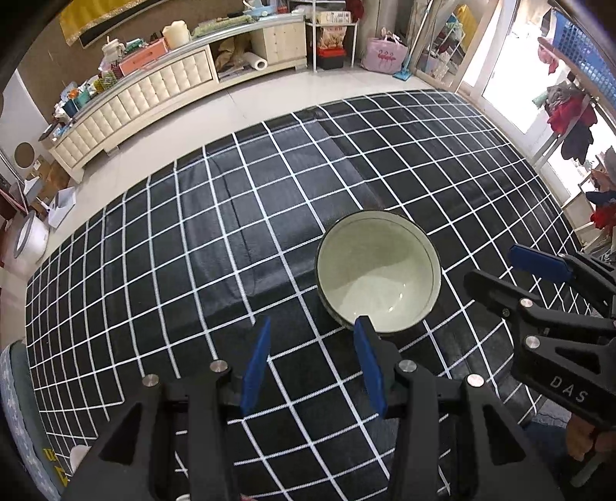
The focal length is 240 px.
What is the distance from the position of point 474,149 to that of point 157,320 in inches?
20.93

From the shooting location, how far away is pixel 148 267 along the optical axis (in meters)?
0.235

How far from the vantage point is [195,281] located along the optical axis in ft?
0.749

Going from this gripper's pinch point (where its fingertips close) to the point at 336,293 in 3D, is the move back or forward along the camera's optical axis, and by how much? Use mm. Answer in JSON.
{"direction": "forward", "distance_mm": 80}

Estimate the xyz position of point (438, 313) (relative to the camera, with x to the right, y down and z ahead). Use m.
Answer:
(0.131, 0.056, 0.213)

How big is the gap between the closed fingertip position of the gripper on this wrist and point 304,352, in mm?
88

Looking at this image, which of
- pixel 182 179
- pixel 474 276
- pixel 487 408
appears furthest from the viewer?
pixel 182 179

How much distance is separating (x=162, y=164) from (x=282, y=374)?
110.0cm

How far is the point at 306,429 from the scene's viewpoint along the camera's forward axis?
174mm

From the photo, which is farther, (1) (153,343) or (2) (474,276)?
(1) (153,343)

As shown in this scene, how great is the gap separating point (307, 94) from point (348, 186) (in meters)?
1.115

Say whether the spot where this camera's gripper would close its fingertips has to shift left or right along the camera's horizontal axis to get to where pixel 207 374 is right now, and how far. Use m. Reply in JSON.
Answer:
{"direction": "left", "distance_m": 0.036}

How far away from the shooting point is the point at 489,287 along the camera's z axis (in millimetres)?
101

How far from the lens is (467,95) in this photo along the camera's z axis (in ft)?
3.590

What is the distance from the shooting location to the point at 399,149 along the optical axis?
0.976 ft

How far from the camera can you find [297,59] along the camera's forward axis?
1095 mm

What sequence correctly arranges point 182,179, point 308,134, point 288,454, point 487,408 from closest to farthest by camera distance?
point 487,408
point 288,454
point 182,179
point 308,134

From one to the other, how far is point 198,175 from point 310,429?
1.085 feet

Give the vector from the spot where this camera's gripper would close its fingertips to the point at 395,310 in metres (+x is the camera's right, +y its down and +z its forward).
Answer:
(0.076, 0.012, 0.069)

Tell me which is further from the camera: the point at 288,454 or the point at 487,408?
the point at 288,454

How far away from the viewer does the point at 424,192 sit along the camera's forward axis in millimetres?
268

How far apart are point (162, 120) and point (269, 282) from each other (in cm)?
145.4

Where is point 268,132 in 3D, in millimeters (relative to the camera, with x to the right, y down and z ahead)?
(-64, -187, 311)

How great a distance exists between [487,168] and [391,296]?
29.9 centimetres

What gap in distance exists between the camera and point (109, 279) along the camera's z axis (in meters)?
0.228

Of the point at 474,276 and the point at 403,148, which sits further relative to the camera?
the point at 403,148

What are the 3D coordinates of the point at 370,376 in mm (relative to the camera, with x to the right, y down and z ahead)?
(22, 43, 77)
